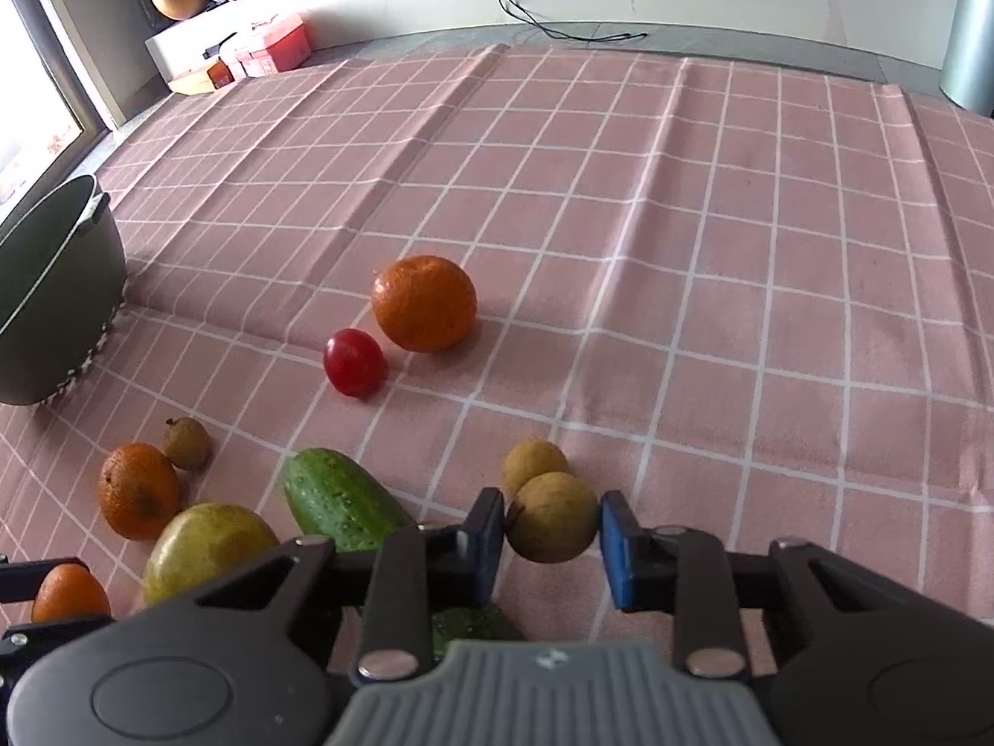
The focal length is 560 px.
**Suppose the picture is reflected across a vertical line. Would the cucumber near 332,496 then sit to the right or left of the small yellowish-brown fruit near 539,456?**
right

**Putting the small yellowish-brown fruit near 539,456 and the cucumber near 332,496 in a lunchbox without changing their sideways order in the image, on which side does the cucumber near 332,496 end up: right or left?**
left

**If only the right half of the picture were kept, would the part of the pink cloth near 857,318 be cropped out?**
no

